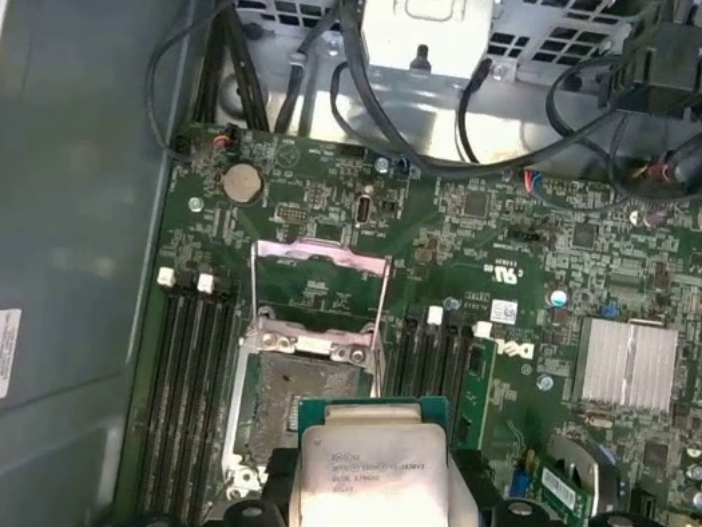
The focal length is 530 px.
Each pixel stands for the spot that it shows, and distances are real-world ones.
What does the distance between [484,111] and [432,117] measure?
2.9cm

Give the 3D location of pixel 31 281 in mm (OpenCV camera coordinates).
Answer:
(-108, 6, 176)

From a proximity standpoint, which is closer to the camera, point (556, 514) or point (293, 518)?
point (293, 518)

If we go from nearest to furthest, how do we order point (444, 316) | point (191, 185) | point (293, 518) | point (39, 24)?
point (293, 518) < point (39, 24) < point (444, 316) < point (191, 185)

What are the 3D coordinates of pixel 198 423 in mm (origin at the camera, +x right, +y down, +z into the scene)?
(-79, 83, 274)

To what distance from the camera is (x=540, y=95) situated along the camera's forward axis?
296 mm

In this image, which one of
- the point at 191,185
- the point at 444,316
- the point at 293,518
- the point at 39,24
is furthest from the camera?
the point at 191,185

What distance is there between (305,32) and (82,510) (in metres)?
0.272

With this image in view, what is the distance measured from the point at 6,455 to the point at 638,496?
28.4 cm

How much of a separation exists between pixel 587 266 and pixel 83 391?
0.822 ft

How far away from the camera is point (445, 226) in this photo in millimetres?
279

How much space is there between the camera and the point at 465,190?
0.918 feet

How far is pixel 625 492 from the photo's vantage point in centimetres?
26.9

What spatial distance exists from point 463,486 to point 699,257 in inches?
8.51

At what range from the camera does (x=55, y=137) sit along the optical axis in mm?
172

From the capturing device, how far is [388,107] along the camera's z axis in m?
0.296

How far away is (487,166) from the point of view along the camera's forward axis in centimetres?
27.1

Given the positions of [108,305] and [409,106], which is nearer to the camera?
[108,305]

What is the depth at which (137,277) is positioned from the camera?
0.875 ft

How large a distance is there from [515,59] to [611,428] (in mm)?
202

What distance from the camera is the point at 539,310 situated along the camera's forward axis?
276 mm

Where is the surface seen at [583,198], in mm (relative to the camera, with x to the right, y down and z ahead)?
(122, -34, 279)

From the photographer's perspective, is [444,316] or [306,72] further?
[306,72]
